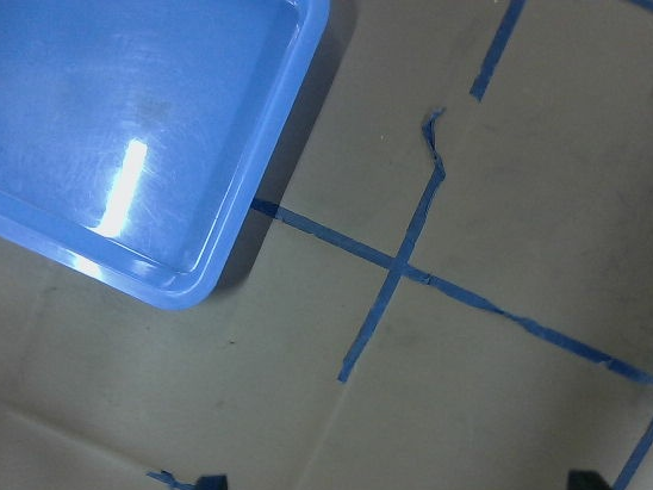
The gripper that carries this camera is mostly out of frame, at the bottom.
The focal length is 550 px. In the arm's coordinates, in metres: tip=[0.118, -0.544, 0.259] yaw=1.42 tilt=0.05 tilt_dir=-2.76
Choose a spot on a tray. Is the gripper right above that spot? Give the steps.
Tray: at (149, 178)
Spot straight below the gripper: (379, 337)
Error right in the image: about -0.168 m
Error up in the image: about 0.123 m
Image right, in the arm's axes = (cos(yaw), sin(yaw)) = (cos(1.42), sin(1.42)) = (0.150, 0.989)
Image up, in the arm's axes = (-sin(yaw), cos(yaw)) = (-0.989, 0.150)
Move = error right * image right + error up * image up = -0.168 * (0.150, 0.989) + 0.123 * (-0.989, 0.150) = (-0.147, -0.148) m
Target = tip + move = (0.118, -0.544) + (-0.147, -0.148) = (-0.029, -0.692) m
Distance to move = sqrt((-0.147)^2 + (-0.148)^2) = 0.209 m
Lined up (within 0.02 m)? 0.209 >= 0.02, so no
